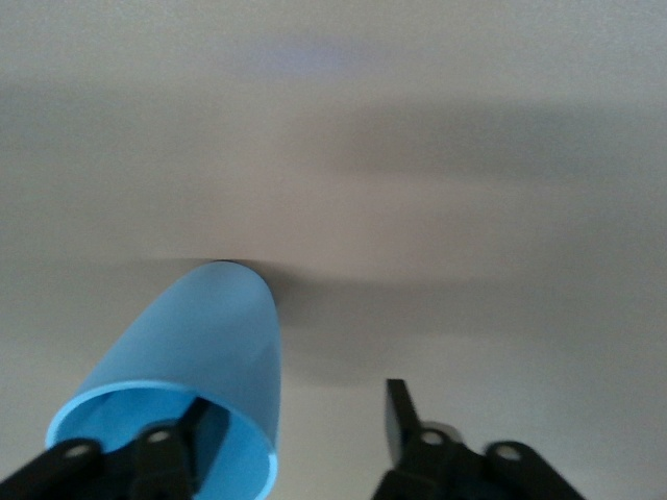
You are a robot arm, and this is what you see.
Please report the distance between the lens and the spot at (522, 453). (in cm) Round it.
10cm.
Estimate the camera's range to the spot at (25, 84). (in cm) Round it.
18cm.
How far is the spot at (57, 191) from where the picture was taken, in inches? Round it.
8in.
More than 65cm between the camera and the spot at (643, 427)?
No.
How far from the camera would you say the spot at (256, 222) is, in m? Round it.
0.21m.
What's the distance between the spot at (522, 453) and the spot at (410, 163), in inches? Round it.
5in.
